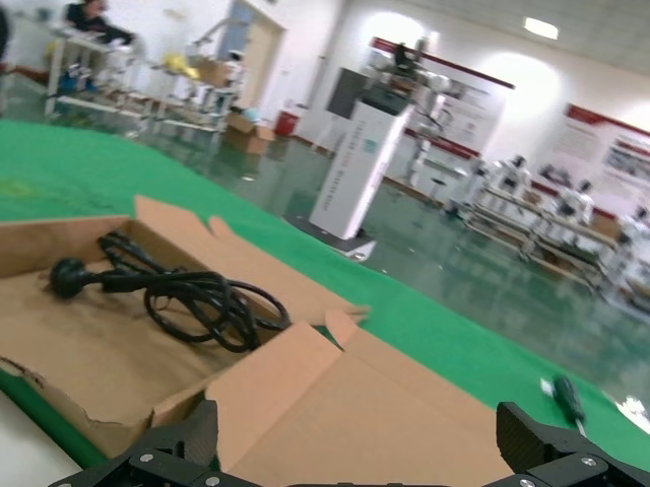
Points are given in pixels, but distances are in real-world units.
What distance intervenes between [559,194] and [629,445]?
21.454 feet

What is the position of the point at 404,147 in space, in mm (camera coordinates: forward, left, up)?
(5732, -1116, 1418)

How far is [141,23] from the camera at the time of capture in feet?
16.67

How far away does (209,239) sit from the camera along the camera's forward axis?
594 millimetres

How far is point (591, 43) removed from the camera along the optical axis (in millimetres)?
5764

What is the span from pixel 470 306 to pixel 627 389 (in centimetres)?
128.6

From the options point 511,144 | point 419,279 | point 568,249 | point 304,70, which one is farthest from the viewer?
point 304,70

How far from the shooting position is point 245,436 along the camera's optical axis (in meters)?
0.25

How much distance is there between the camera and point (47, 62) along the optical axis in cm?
435.3

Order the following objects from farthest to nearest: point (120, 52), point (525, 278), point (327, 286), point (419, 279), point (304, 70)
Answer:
point (304, 70), point (525, 278), point (120, 52), point (419, 279), point (327, 286)

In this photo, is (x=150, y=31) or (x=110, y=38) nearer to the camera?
(x=110, y=38)

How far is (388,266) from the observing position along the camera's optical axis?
345.6cm

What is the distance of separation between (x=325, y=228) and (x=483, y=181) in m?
4.63

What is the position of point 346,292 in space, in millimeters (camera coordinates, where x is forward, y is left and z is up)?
(636, -31, -75)

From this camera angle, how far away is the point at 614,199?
592.4 centimetres

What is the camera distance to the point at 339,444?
0.28 meters

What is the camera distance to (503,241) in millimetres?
6242

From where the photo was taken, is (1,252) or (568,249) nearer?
(1,252)

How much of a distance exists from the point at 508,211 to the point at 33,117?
239.08 inches

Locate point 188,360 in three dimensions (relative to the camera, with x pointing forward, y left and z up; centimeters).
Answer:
(36.1, 12.6, -10.4)

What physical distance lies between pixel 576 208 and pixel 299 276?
21.765 feet

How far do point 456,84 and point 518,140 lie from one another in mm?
1339
